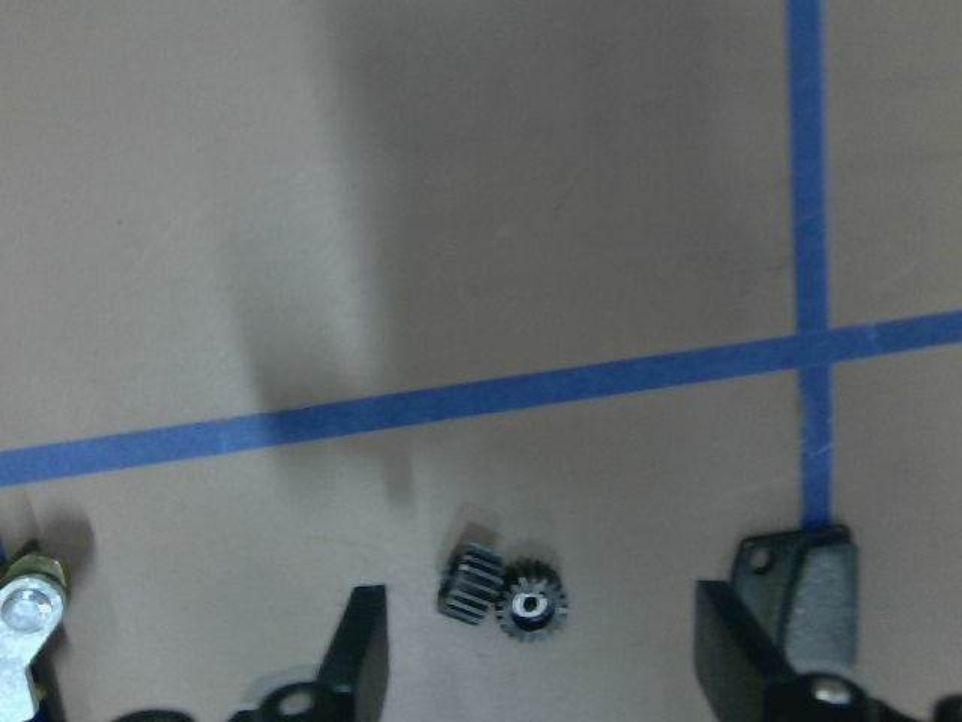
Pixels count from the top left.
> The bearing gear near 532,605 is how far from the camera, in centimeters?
20.7 cm.
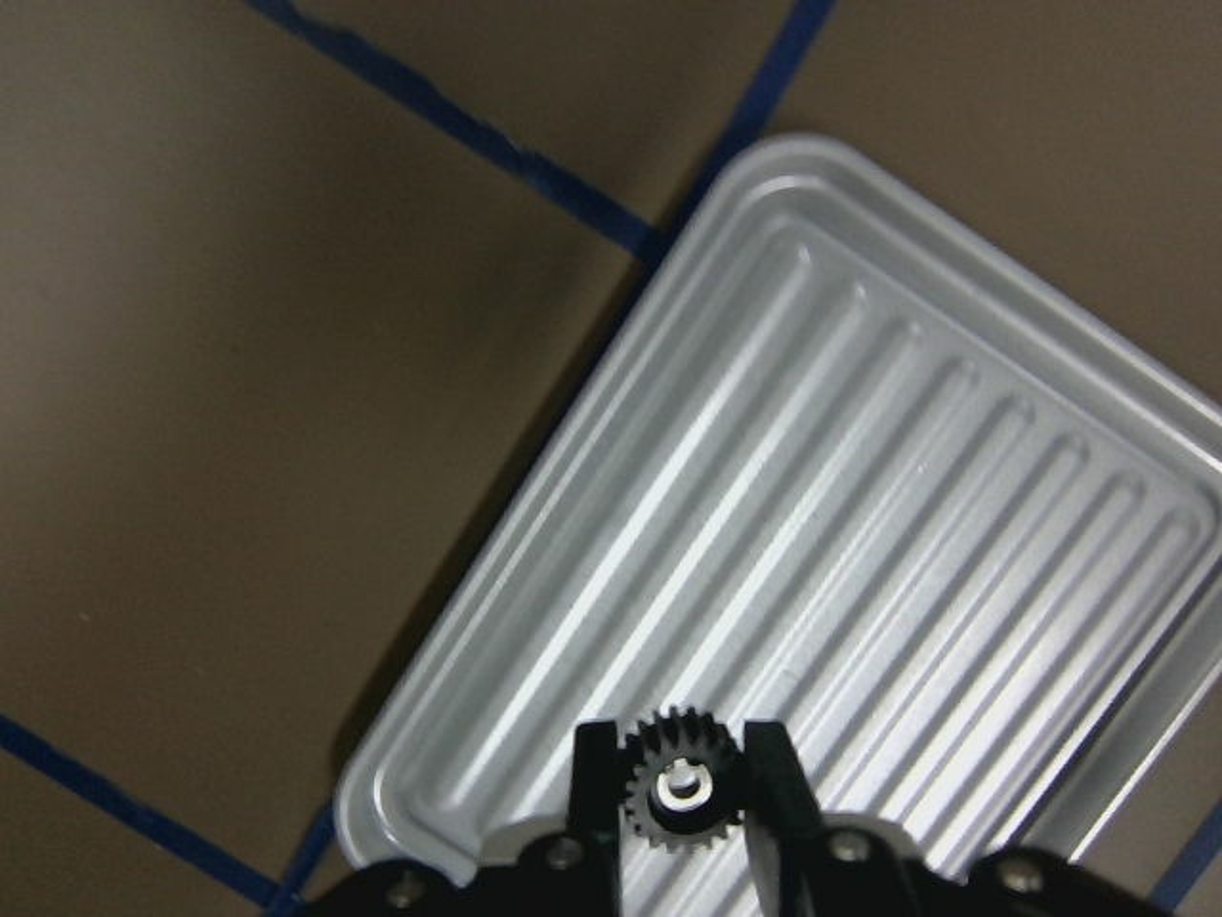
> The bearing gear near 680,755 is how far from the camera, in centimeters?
14.2 cm.
